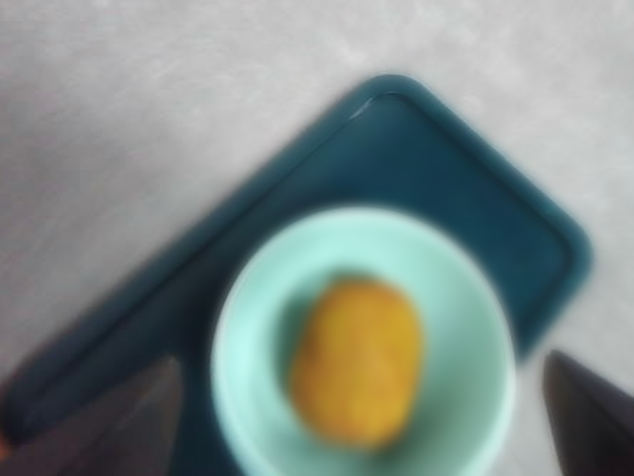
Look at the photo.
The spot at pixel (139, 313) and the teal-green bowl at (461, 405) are 0.153 metres apart.
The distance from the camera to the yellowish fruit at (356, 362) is 0.268 metres.
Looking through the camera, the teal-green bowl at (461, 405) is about 0.279 metres away.
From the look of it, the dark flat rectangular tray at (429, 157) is 0.359 metres from the camera.
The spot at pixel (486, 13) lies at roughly 0.404 metres from the camera.
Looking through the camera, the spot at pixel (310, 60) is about 0.375 metres away.
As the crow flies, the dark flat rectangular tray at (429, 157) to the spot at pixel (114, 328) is 0.185 metres.
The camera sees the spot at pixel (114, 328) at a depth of 0.306 metres.
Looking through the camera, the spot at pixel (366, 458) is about 0.294 metres away.
